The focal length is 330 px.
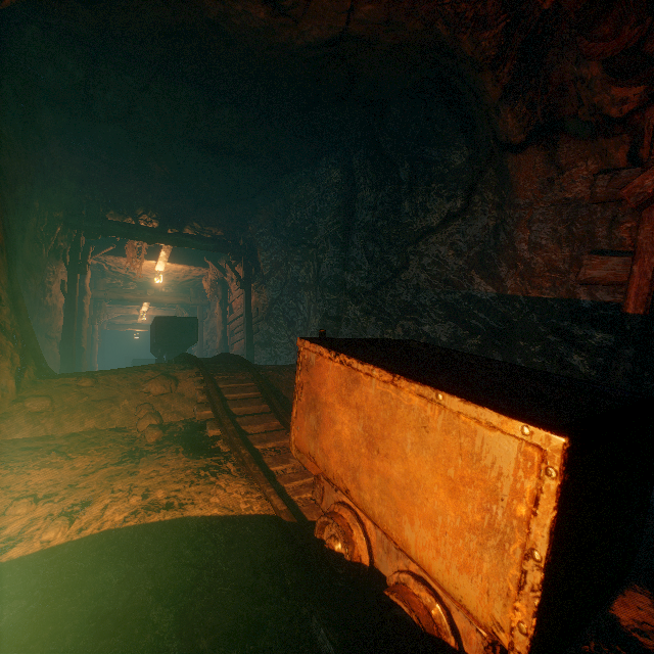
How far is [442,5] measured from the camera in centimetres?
286

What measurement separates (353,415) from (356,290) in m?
4.63

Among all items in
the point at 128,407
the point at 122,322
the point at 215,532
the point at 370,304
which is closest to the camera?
the point at 215,532

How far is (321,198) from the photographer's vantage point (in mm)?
7277

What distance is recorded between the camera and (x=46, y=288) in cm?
710

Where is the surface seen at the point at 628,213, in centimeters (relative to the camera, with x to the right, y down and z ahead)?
(263, -99, 284)

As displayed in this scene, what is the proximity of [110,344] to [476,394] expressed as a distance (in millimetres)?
32729

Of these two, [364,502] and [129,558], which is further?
[129,558]

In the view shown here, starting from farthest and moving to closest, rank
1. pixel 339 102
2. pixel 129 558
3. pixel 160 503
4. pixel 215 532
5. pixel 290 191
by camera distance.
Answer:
pixel 290 191 → pixel 339 102 → pixel 160 503 → pixel 215 532 → pixel 129 558

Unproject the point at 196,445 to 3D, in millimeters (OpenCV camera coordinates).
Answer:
(-1347, 1220, 3381)

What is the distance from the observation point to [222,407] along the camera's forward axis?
3.90m

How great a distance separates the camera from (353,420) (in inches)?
62.3

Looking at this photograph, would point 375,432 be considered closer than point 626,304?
Yes

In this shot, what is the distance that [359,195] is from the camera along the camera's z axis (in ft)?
21.2

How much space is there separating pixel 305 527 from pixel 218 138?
21.8ft

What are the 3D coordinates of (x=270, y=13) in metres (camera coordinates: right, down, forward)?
(-0.57, -3.16, 3.30)

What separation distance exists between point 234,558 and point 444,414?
68.8 inches

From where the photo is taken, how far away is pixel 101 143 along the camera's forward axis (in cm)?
630

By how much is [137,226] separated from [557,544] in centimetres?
1041

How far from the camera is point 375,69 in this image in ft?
13.1

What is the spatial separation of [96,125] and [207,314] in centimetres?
1125

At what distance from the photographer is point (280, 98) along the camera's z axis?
4871mm

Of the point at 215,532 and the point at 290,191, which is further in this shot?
the point at 290,191
